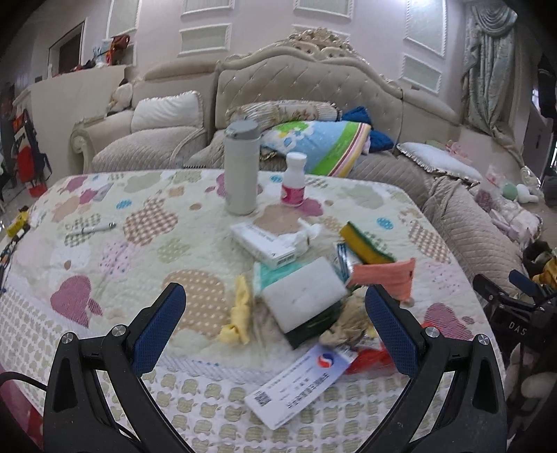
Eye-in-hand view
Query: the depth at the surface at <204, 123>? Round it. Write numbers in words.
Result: One hundred fifty-two centimetres.
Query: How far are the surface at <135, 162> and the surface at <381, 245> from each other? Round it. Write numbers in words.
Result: One hundred twenty-seven centimetres.
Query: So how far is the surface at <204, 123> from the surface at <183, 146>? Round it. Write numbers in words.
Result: Forty-seven centimetres.
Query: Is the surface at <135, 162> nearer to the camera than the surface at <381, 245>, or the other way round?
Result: The surface at <381, 245>.
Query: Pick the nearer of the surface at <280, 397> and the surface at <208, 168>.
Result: The surface at <280, 397>.
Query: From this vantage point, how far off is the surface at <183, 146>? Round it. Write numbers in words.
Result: One hundred eighteen centimetres.
